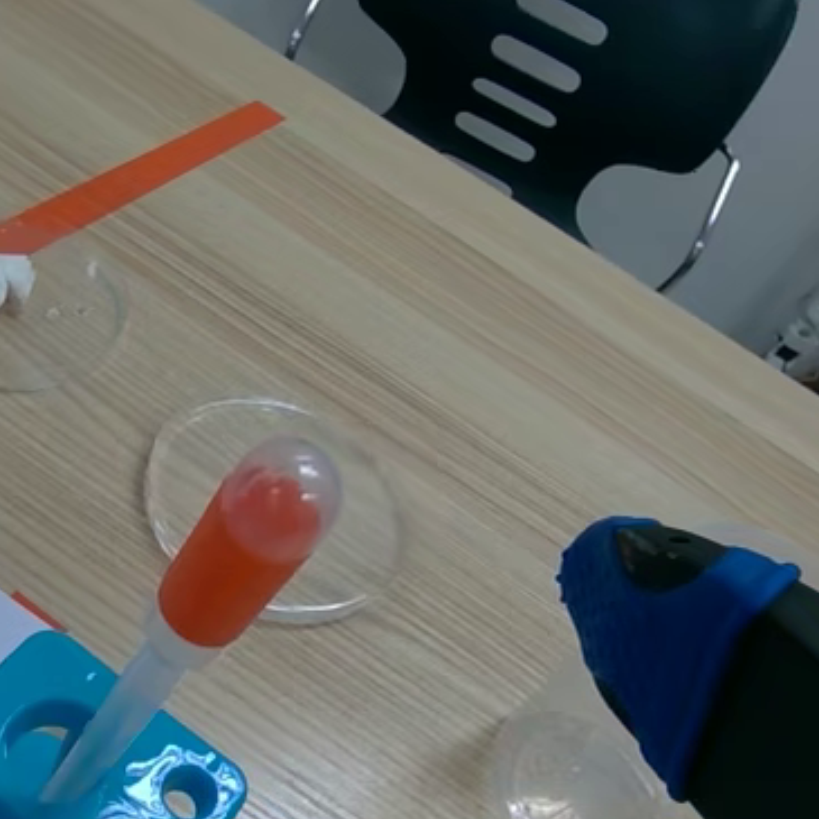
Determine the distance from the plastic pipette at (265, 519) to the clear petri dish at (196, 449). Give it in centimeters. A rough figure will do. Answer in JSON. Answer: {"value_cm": 22}
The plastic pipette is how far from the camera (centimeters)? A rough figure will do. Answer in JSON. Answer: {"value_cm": 9}
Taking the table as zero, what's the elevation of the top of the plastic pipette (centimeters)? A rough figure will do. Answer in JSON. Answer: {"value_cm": 16}
